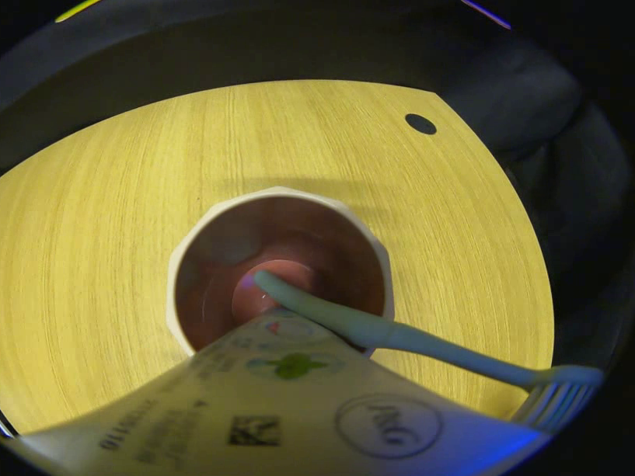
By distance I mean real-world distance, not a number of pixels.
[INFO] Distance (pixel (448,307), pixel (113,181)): 44 cm
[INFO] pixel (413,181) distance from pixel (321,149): 12 cm
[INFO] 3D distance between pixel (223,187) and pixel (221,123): 13 cm
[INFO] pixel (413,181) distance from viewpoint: 28 cm
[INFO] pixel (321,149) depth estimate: 28 cm
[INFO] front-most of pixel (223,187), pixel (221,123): pixel (223,187)
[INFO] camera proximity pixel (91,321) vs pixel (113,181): pixel (91,321)
